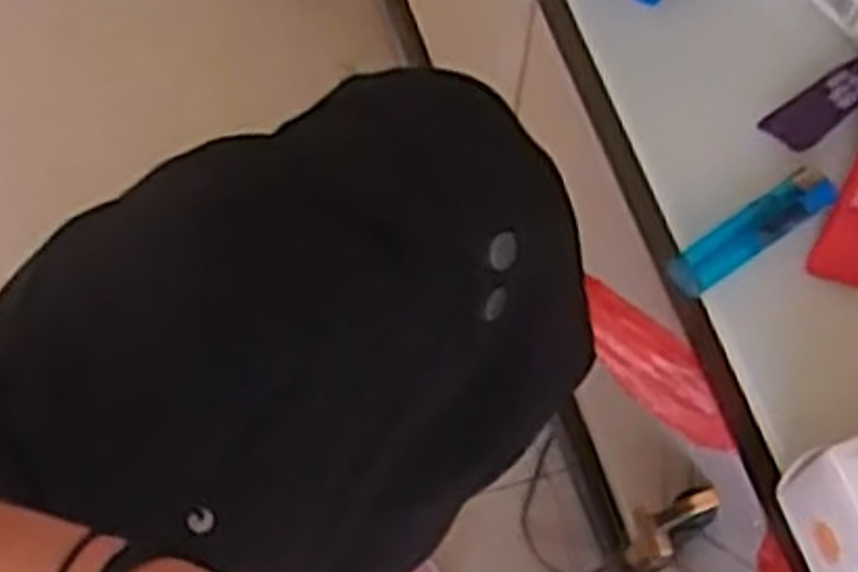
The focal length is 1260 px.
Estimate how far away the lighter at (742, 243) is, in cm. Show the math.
Edge pixels: (675, 285), (828, 178)
Real span ≈ 7.7 cm
Span in the image = √((828 − 675)² + (285 − 178)²) = 187 px
Depth = focal length × real span ÷ span in the image = 1260 × 7.7 ÷ 187 = 51.9 cm
